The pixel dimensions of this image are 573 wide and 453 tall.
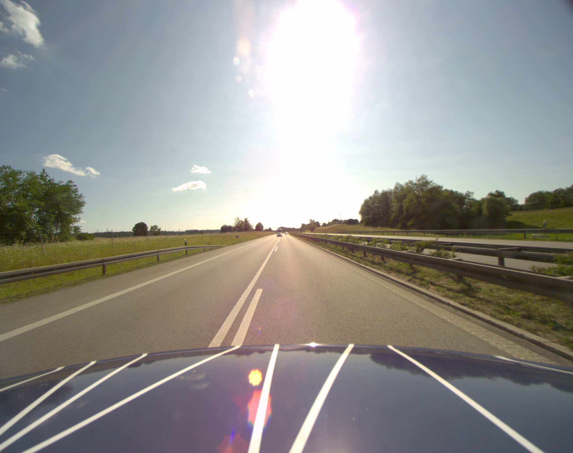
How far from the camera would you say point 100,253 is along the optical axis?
14.6 metres

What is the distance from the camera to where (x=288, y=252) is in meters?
17.5

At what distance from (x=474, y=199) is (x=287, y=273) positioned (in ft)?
327

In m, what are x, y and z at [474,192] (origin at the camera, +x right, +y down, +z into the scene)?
(67.33, -12.03, 82.90)

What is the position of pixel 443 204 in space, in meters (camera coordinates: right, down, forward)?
(46.88, -6.34, 68.33)

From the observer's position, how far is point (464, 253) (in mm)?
6619

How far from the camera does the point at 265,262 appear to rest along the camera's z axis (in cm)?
1190

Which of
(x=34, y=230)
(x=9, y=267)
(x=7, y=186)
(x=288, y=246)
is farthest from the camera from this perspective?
(x=34, y=230)

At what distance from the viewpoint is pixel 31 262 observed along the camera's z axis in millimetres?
10249

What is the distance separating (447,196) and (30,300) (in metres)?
83.5

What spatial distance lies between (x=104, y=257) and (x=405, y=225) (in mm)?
73759

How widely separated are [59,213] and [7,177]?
8638 millimetres

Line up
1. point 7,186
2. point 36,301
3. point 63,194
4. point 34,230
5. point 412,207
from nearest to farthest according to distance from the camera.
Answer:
point 36,301
point 7,186
point 34,230
point 63,194
point 412,207

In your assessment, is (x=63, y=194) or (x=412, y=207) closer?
(x=63, y=194)

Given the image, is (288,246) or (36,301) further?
(288,246)

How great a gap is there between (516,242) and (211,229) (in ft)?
137

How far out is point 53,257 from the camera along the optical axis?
40.0ft

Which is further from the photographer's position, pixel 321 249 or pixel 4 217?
pixel 4 217

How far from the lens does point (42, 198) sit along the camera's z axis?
3363cm

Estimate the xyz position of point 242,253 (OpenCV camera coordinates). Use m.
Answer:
(-3.61, 2.22, 17.52)

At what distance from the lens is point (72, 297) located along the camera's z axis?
20.2 feet

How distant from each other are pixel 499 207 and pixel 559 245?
89514 millimetres

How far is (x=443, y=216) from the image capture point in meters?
62.7
